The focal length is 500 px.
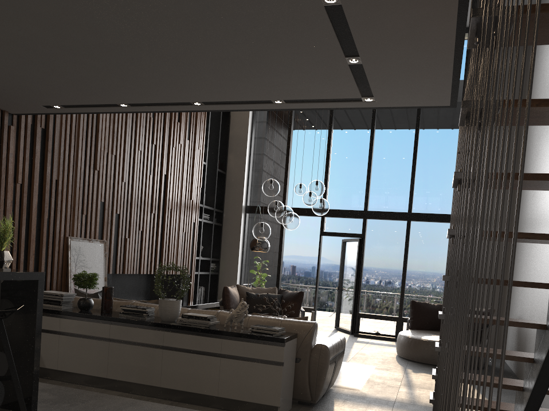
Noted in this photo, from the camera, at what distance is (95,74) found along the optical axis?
403cm

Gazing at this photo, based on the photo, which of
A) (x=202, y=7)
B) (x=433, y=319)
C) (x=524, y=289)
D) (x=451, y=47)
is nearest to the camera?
(x=202, y=7)

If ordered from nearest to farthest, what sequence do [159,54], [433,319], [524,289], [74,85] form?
[159,54] → [74,85] → [524,289] → [433,319]

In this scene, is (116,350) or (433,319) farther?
(433,319)

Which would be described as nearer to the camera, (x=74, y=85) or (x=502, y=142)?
(x=502, y=142)

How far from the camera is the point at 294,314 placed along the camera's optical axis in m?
8.34

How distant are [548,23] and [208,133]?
8635mm

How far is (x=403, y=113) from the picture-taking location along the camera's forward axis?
10246mm

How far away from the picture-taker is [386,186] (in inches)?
399

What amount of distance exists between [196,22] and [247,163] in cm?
792

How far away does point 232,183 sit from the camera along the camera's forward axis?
429 inches

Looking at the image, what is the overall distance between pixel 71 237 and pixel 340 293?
6229mm

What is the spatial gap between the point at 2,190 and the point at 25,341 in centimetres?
261

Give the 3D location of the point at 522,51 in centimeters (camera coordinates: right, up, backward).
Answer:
(442, 271, -948)

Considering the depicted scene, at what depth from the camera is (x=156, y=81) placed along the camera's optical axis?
408cm

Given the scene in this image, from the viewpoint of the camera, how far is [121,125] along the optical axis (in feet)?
23.6

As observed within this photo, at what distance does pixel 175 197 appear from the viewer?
8.57 metres

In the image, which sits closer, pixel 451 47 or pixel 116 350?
pixel 451 47

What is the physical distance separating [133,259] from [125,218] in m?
0.65

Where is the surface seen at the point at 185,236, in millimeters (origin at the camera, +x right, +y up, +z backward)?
(-1569, -546, -8933)

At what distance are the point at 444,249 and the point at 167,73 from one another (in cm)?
726

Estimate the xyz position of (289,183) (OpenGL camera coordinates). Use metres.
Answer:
(0.31, 0.45, -10.78)

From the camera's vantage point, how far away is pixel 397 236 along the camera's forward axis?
391 inches
